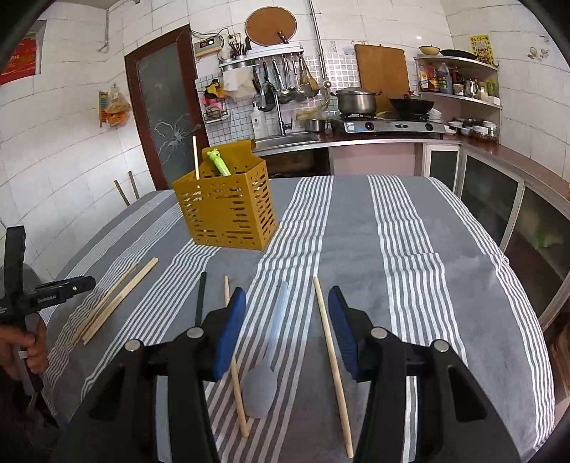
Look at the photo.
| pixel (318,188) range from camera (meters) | 0.513 |
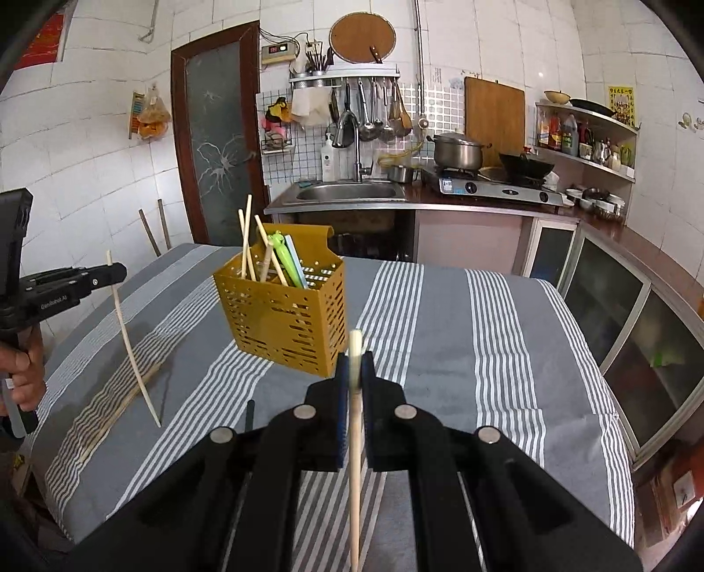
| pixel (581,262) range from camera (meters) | 1.029 |
